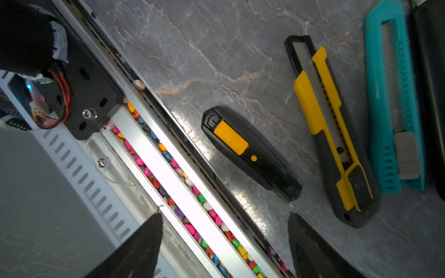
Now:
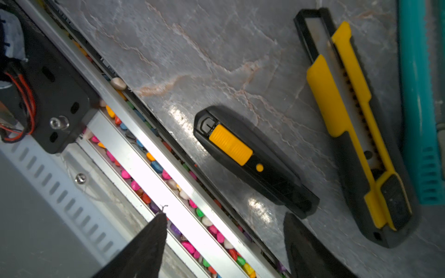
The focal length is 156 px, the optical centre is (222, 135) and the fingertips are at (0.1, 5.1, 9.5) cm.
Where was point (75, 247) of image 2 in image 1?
[90, 224]
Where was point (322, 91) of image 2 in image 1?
[304, 98]
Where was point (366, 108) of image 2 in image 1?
[337, 113]
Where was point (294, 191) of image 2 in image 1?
[281, 179]
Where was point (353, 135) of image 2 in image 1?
[328, 133]
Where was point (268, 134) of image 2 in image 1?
[262, 131]
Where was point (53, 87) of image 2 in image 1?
[87, 85]
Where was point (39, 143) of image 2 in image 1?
[70, 130]
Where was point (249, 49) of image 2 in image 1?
[249, 63]
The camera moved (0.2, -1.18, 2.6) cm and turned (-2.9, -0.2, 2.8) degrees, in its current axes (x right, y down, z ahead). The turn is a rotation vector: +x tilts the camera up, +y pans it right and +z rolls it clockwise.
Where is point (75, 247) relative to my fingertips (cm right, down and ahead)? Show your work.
Match in image 1: (90, 224)
Lens distortion: small
Corrected for the turn = (90, 224) rotated by (2.9, 0.2, -2.8) degrees = (99, 220)
Disparity in y = 220 - 247 = -27 px
Pixels from centre = 220 - 135 = 85 px
Depth = (focal length * move down - pixels from centre * move ahead) / disparity = (156 * (-1.18) - 85 * 2.6) / (-27) = (-184.08 - 221) / (-27) = -405.08 / (-27) = 15.0 cm
Right of the camera: about -14.2 cm
Down from the camera: about 10.1 cm
Offset = (right, down, depth) - fingertips = (-14.2, 10.1, 15.0) - (0.1, 5.1, 9.5) = (-14.3, 5.0, 5.5) cm
Would closing now pinch that exact spot? no
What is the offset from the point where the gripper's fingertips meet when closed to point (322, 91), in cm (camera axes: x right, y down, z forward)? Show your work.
Match in image 1: (304, 98)
Lens distortion: small
Corrected for the turn = (304, 98) rotated by (2.9, 0.2, -2.8) degrees = (304, 85)
Disparity in x = 304 - 322 = -18 px
Pixels from centre = 304 - 222 = 82 px
Depth = (focal length * move right - pixels from centre * move ahead) / disparity = (156 * 0.2 - 82 * 2.6) / (-18) = (31.2 - 213.2) / (-18) = -182 / (-18) = 10.1 cm
Right of the camera: about 6.4 cm
Down from the camera: about -2.7 cm
Offset = (right, down, depth) - fingertips = (6.4, -2.7, 10.1) - (0.1, 5.1, 9.5) = (6.3, -7.8, 0.6) cm
Would closing now pinch that exact spot? no
